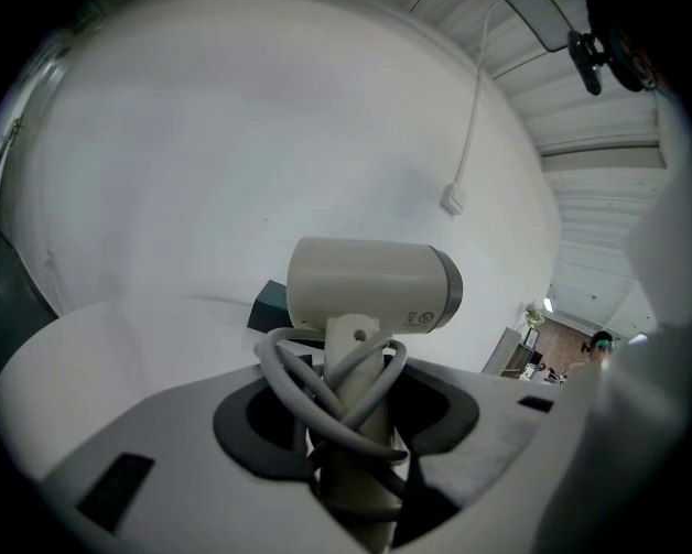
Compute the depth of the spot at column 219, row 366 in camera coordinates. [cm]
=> 29.4 centimetres
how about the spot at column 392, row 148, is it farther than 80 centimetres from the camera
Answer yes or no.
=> No
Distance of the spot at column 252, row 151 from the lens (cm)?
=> 34.6 centimetres
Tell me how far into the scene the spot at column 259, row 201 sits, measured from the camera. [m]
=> 0.383 metres
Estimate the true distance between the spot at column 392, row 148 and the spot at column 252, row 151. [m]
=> 0.412 metres
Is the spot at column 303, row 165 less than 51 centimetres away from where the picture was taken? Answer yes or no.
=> Yes
